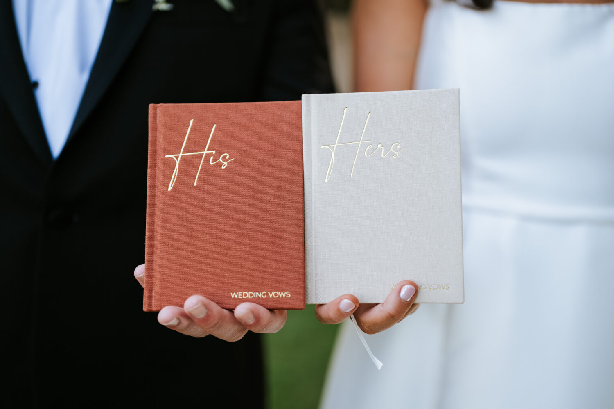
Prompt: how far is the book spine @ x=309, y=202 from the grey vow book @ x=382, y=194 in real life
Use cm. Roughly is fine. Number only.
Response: 5

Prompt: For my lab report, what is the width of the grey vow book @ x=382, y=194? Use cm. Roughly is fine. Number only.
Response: 10

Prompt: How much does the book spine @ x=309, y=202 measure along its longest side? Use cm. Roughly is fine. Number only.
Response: 14

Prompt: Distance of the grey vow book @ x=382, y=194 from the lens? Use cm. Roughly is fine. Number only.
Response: 38

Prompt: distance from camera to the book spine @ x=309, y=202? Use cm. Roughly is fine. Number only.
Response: 39

